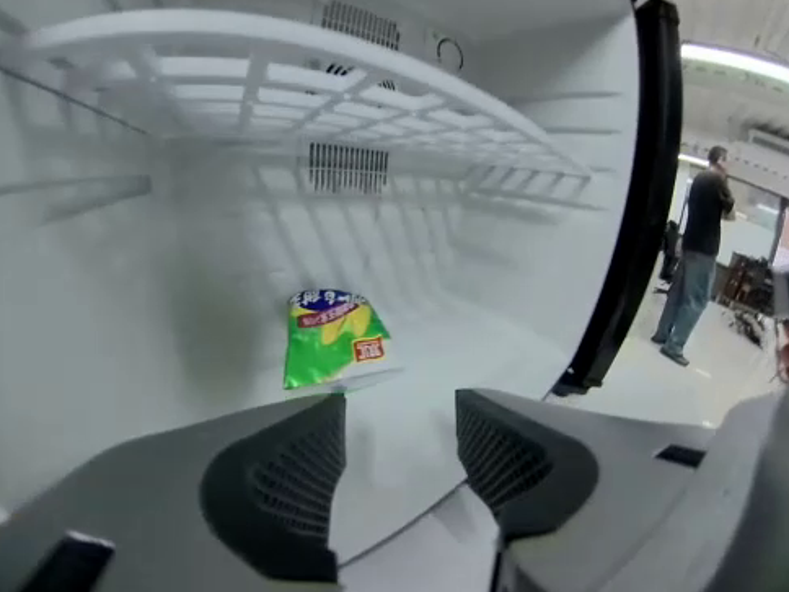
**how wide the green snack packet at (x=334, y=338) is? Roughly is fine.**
8 centimetres wide.

